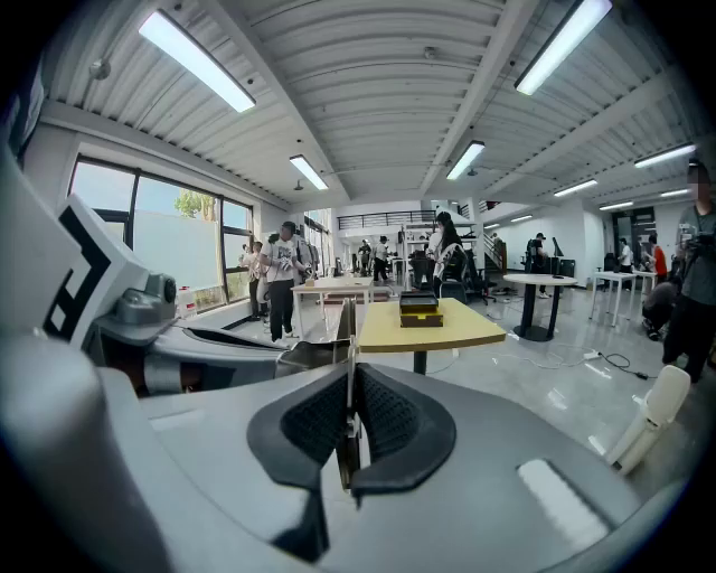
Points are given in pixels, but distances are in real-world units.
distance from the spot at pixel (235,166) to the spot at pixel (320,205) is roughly 23.3 feet
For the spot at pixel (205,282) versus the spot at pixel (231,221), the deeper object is the spot at pixel (231,221).
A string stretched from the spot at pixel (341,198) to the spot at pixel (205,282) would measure 35.8 feet.
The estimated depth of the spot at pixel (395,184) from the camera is 35.9 feet.
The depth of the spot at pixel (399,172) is 30.6 feet.
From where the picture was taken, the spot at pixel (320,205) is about 42.3 feet away.
